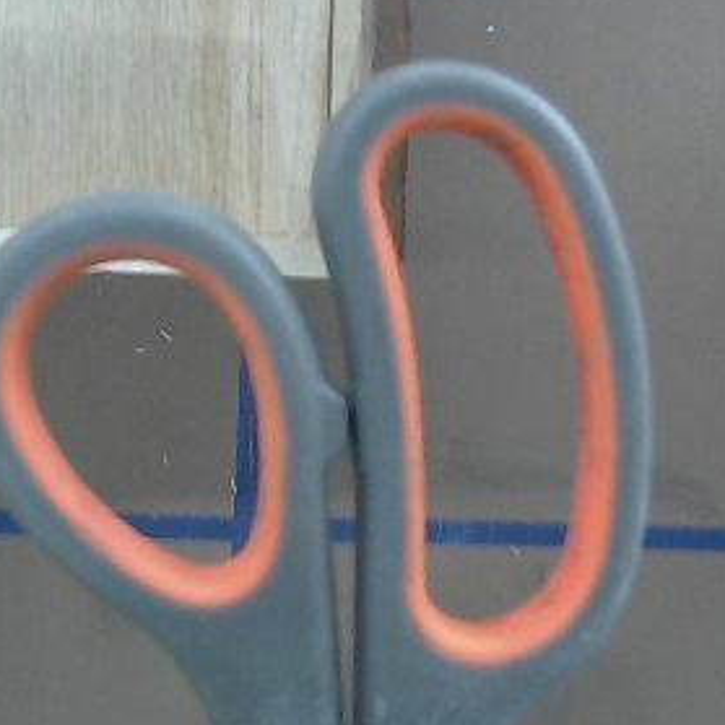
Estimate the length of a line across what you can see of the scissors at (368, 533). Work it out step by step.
True size ≈ 6.8 cm
Opposite edges: (168, 648), (648, 374)
Size in pixels = √((648 - 168)² + (648 - 374)²) = 553 px
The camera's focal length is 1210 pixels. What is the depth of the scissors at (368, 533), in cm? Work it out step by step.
Depth = focal length × true size / size in pixels = 1210 × 6.8 / 553 = 14.9 cm
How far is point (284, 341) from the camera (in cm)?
14.5
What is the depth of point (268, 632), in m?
0.143
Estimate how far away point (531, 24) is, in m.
0.457
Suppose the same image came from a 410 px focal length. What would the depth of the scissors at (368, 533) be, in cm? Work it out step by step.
Depth = focal length × true size / size in pixels = 410 × 6.8 / 553 = 5.0 cm
